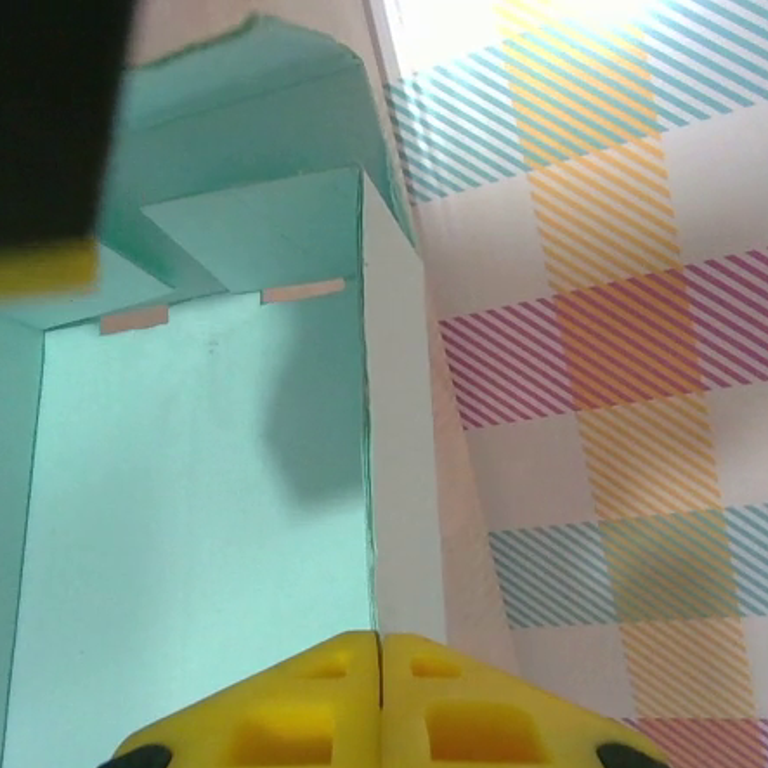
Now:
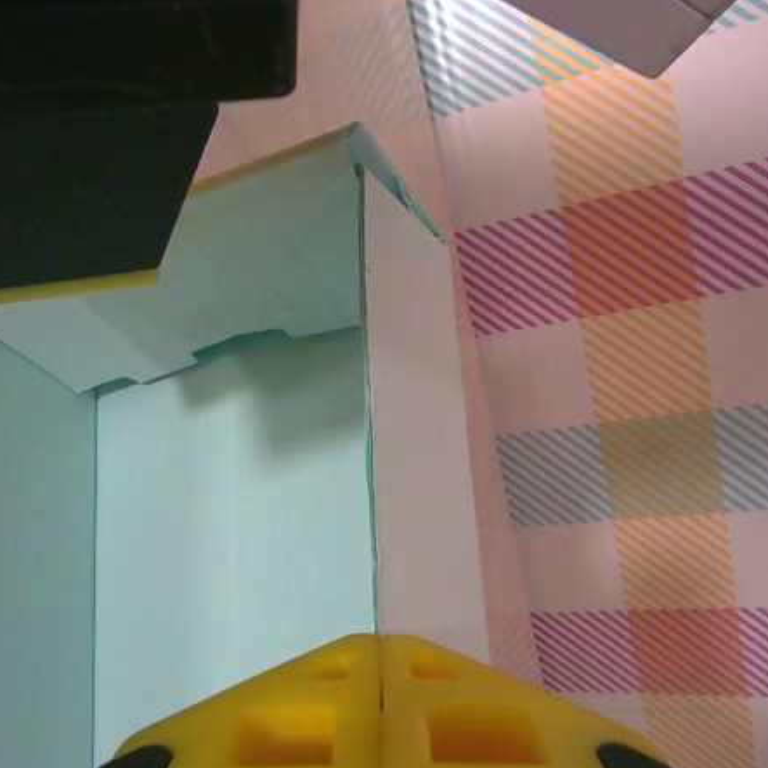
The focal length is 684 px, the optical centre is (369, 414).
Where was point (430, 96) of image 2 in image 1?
[411, 180]
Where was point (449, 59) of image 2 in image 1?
[431, 144]
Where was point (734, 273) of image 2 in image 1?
[739, 365]
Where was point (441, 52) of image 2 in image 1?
[421, 136]
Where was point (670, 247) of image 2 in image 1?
[670, 338]
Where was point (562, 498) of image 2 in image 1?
[562, 599]
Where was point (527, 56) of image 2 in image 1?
[512, 140]
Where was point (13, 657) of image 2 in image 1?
out of view
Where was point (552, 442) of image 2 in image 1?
[550, 541]
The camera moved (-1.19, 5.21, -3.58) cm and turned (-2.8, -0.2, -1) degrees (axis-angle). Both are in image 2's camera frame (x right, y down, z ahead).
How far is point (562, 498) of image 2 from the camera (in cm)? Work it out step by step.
Match in image 1: (562, 599)
Lens distortion: small
Without the rotation = (562, 599) rotated by (2.8, 0.2, 1) degrees = (559, 567)
Parallax in y = 567 - 498 = 69 px
Pixels from centre = 567 - 414 = 153 px
Depth = (focal length * move down - pixels from centre * move ahead) / parallax = (684 * 5.21 - 153 * (-3.58)) / 69 = (3563.64 - (-547.74)) / 69 = 4111.38 / 69 = 59.6 cm
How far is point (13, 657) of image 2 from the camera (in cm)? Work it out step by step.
Match in image 1: out of view, so can't triangulate
Depth: about 15.6 cm
